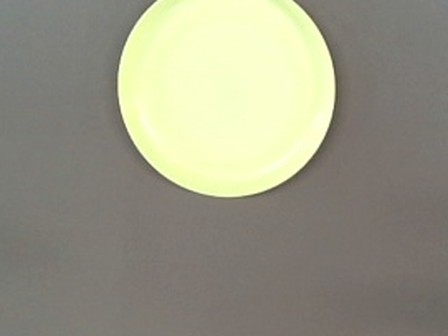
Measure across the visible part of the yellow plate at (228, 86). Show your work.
Actual size ≈ 18.7 cm
Edges: (119, 86), (334, 86)
Apparent size = 334 - 119 = 215 px
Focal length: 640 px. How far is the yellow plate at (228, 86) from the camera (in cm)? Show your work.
Depth = focal length × actual size / apparent size = 640 × 18.7 / 215 = 55.7 cm
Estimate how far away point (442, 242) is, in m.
0.606
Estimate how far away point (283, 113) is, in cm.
56.6
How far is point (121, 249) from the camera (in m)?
0.614
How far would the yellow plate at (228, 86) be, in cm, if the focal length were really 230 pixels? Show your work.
Depth = focal length × actual size / apparent size = 230 × 18.7 / 215 = 20.0 cm
